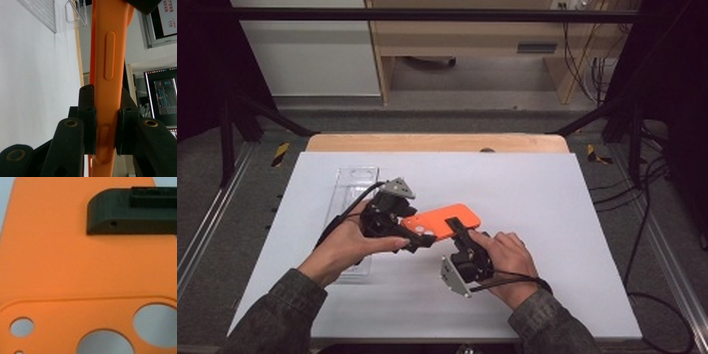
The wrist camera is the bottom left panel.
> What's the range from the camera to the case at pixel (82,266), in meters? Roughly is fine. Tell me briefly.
The case at pixel (82,266) sits 0.10 m from the camera.
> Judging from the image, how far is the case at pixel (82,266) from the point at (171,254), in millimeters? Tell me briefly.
distance from the case at pixel (82,266) to the point at (171,254) is roughly 30 mm
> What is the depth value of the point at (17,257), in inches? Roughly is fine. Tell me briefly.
From where the picture was taken, the point at (17,257) is about 4 in away.
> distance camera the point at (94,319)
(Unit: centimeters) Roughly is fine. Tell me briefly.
The z-distance from the camera to the point at (94,319) is 9 cm.
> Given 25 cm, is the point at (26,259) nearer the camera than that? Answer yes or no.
Yes.
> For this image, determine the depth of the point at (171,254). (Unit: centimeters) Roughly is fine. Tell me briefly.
Relative to the camera, the point at (171,254) sits at a depth of 10 cm.
